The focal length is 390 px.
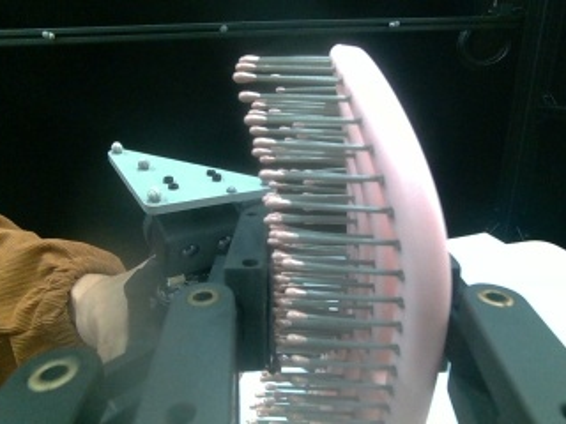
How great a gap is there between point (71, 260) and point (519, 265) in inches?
19.26

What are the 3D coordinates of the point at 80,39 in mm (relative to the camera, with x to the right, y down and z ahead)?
(-531, -453, 1013)

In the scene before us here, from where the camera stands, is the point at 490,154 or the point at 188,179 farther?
the point at 490,154

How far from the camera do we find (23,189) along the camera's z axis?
1115 millimetres

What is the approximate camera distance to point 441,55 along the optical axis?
1.31 metres

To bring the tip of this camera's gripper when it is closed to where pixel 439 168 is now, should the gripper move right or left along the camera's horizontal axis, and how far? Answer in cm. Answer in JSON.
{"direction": "right", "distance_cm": 59.3}

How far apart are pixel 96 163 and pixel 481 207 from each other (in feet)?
4.64

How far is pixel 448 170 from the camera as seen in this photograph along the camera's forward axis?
1.47 metres

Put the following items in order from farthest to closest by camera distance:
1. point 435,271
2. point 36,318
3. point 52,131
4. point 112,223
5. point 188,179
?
point 112,223
point 52,131
point 36,318
point 188,179
point 435,271

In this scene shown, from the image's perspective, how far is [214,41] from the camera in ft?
3.63

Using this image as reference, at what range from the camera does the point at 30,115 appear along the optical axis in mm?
1062

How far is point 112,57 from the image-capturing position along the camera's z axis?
106.1 cm

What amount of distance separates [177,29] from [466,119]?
41.33 inches

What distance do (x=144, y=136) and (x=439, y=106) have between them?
1021 mm

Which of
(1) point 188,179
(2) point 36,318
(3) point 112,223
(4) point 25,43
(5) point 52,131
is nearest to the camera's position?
(1) point 188,179

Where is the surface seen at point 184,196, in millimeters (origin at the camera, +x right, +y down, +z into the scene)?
(-45, -7, 177)

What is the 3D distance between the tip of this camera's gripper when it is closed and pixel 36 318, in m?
0.22

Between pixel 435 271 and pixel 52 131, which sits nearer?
pixel 435 271

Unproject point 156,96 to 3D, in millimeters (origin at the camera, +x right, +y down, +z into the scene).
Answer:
(-366, -336, 1119)

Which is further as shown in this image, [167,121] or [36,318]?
[167,121]

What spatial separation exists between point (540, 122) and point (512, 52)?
10.78 inches

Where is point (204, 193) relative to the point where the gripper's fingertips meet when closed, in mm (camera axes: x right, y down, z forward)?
(-48, -15, 69)

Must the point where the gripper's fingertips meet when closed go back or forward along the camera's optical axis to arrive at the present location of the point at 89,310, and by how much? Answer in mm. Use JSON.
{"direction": "forward", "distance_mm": 114}

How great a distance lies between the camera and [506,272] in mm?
462

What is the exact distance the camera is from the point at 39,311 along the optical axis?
0.24 meters

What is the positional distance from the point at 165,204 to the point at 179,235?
0.02 m

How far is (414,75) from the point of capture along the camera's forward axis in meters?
1.31
